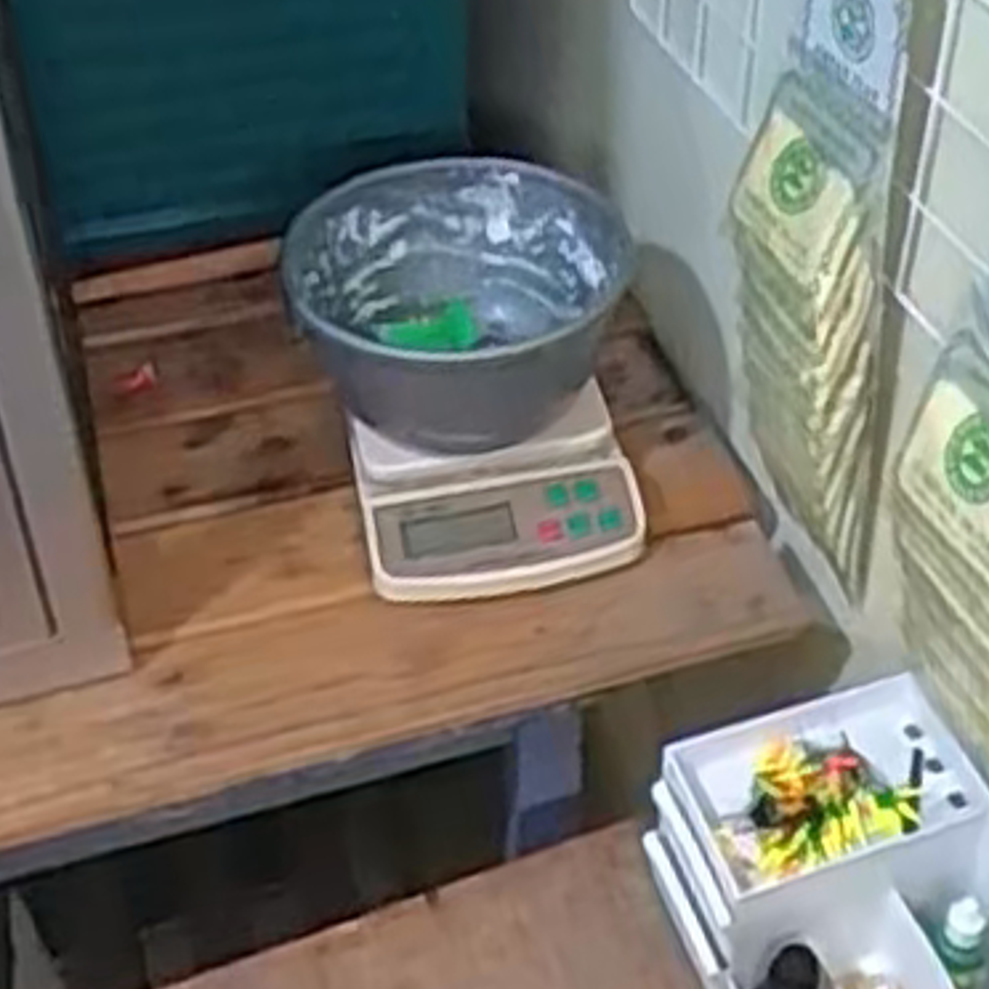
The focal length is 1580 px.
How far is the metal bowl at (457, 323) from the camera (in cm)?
92.6
